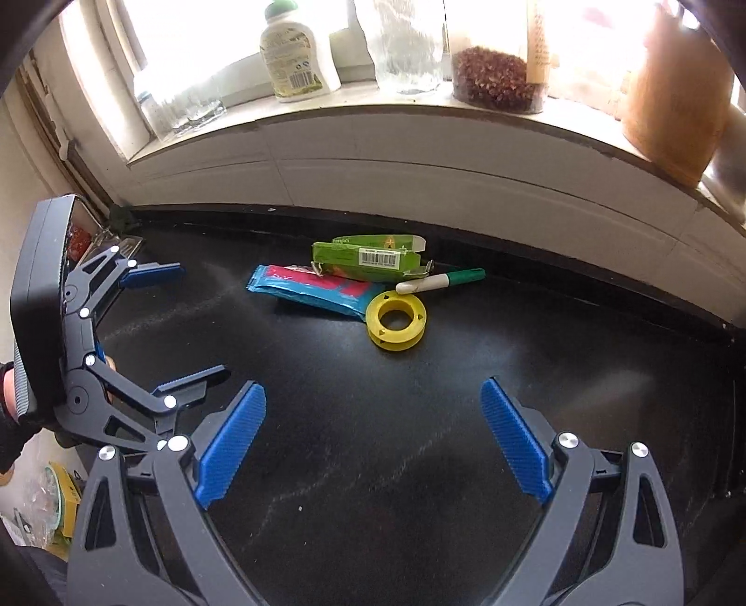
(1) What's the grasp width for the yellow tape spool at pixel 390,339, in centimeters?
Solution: Maybe 5.4 cm.
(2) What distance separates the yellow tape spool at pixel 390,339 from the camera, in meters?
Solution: Maybe 0.250 m.
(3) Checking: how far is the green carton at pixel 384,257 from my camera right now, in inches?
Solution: 10.3 in, roughly.
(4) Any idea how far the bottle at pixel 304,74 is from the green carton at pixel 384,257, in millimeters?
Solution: Looks like 207 mm.
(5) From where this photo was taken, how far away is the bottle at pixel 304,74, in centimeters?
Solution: Its depth is about 20.9 cm.
